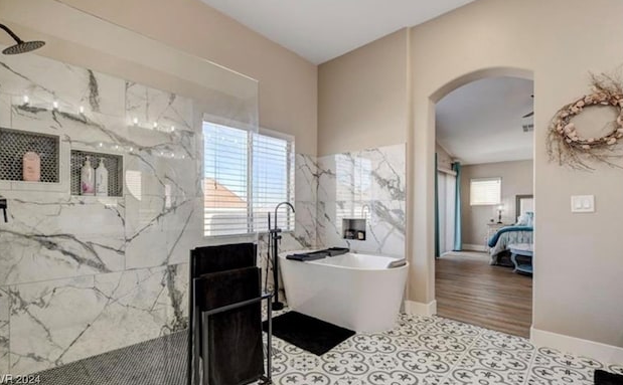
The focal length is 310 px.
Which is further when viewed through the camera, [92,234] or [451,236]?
[451,236]

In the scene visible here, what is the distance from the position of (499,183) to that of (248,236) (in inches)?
315

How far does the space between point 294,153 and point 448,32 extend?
6.83 feet

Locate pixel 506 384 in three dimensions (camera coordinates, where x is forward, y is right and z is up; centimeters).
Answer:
(201, 125, -123)

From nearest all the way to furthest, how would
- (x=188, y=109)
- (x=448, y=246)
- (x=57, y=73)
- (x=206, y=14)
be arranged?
(x=57, y=73)
(x=188, y=109)
(x=206, y=14)
(x=448, y=246)

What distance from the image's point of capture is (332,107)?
4.11m

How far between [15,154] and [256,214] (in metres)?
1.82

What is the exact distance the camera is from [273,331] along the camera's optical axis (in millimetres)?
2816

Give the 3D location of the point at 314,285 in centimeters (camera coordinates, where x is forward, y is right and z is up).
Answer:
(308, 3, -92)

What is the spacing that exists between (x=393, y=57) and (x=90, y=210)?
326 cm

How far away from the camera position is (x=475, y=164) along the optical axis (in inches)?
349

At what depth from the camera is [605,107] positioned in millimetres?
2289

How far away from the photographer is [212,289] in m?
1.75

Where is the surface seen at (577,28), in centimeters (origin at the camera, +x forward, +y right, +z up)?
(243, 207, 128)

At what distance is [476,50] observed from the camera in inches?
117

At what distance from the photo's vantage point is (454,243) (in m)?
8.43

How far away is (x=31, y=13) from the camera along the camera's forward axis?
1.91 metres

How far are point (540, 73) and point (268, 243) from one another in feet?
9.77

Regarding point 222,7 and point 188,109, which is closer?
point 188,109

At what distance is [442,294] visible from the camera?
4.16 m

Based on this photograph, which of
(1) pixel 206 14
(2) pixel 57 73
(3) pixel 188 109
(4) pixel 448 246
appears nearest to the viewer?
(2) pixel 57 73

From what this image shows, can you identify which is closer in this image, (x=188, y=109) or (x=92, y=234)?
(x=92, y=234)

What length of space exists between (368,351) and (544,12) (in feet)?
10.3
